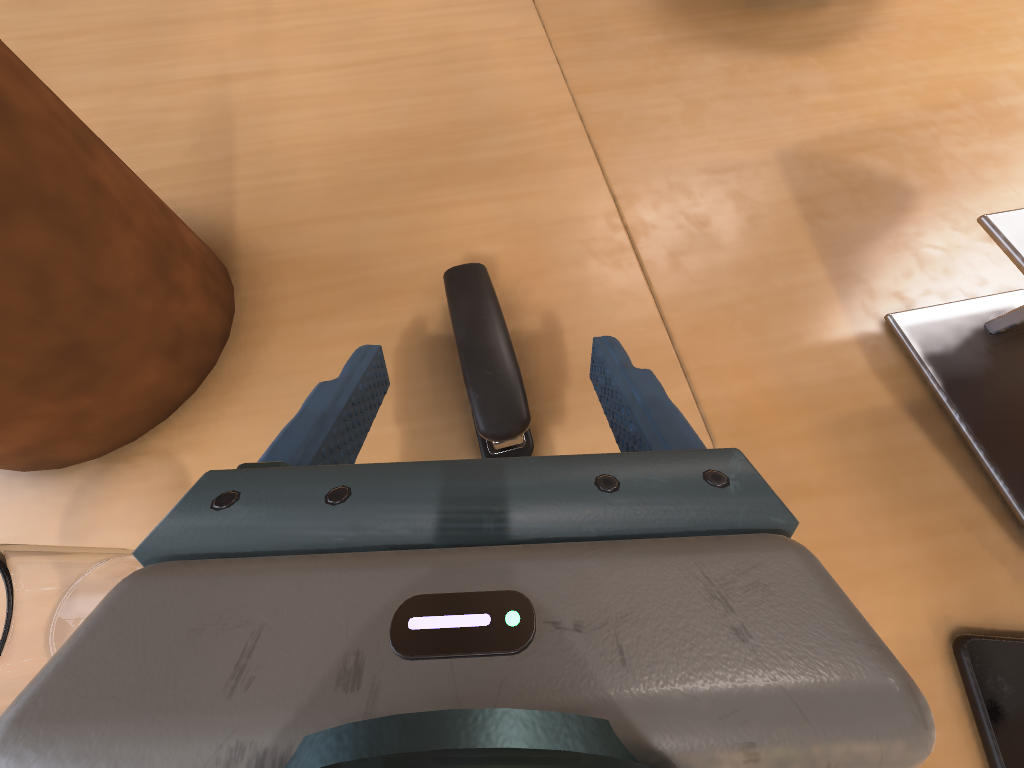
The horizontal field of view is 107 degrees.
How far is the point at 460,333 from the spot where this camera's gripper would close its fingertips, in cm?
8.4

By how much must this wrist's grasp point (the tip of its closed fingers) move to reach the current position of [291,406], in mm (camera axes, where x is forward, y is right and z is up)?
(117, -154, -27)

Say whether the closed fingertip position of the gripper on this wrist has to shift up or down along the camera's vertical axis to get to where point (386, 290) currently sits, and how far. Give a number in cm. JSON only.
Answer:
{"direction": "up", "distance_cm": 6.9}

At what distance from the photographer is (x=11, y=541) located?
246mm

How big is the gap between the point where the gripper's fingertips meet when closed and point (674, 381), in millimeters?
183

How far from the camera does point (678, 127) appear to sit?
0.40m

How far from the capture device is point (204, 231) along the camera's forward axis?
0.34 metres

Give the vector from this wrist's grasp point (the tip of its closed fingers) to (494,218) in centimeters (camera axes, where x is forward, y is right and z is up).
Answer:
(18.6, -0.6, 14.4)

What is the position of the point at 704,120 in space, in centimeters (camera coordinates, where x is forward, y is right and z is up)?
(40.1, 20.5, 28.0)

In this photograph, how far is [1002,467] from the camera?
0.26 metres

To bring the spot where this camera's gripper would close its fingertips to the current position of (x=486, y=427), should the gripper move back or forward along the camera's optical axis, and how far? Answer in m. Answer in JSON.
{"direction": "forward", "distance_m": 0.052}

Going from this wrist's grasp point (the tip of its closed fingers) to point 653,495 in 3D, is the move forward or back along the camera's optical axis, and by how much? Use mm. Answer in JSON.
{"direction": "back", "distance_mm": 95}

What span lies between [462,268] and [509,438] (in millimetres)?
134

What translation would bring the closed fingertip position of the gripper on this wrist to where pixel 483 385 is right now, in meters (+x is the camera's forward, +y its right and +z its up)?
(0.060, -0.007, -0.011)

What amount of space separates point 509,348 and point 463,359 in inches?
1.16

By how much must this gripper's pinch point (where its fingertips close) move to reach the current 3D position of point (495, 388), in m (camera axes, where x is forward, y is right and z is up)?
(0.059, 0.000, -0.013)

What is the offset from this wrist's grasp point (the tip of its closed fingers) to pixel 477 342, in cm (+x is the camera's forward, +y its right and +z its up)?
(7.2, -1.2, 1.6)

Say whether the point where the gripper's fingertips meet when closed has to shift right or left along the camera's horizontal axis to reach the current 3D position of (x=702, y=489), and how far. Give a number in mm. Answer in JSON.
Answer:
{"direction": "right", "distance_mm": 45}

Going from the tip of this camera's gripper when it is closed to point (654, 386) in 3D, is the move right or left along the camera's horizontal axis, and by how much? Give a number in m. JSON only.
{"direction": "right", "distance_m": 0.056}
